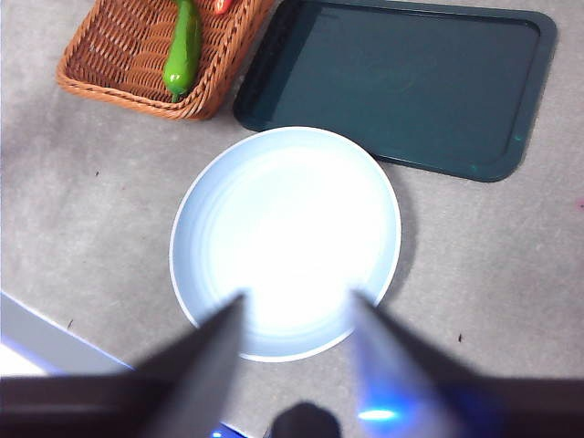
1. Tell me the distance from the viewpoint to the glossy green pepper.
16 in.
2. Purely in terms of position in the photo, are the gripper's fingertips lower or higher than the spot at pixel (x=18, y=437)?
Higher.
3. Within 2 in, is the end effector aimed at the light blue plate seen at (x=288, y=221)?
No.
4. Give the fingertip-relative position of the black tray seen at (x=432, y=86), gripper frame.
Right: 5 in, then up: 2 in, then forward: 11 in.
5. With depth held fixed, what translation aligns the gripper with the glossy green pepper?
Left: 5 in, then up: 3 in.
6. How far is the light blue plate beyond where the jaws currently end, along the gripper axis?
9 in.
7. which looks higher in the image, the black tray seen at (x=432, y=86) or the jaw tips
The black tray seen at (x=432, y=86).
